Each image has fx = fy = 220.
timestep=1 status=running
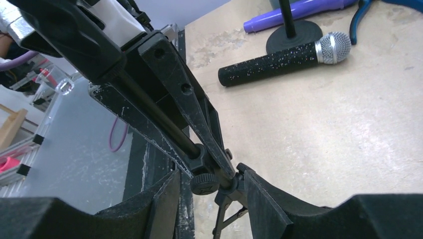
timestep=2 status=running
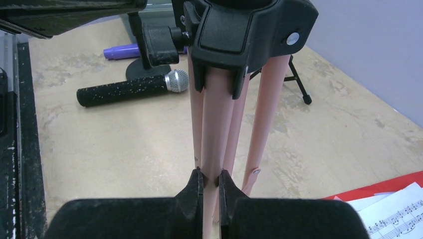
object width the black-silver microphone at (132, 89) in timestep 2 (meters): 0.04
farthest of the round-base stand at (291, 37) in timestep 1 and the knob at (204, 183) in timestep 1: round-base stand
